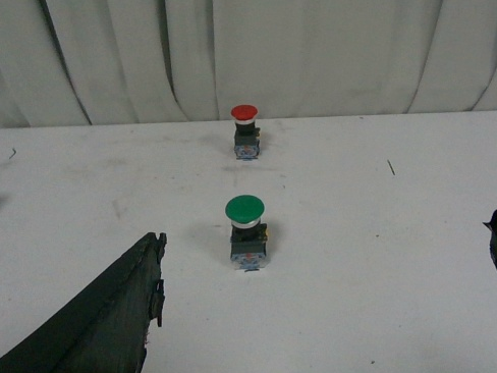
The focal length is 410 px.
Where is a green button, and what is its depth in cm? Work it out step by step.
Position in the image: (243, 209)
Edges: (228, 216), (260, 200)
Apparent span = sqrt((260 - 228)^2 + (216 - 200)^2) = 36 px
True span: about 3.6 cm
Distance from the camera = focal length * true span / apparent span = 410 * 3.6 / 36 = 41.0 cm
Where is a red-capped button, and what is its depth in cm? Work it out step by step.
Position in the image: (243, 112)
Edges: (231, 113), (257, 113)
Apparent span = 257 - 231 = 26 px
True span: about 3.6 cm
Distance from the camera = focal length * true span / apparent span = 410 * 3.6 / 26 = 56.8 cm
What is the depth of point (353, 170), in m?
0.580
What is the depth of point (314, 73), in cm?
66.8
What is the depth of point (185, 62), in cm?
64.3
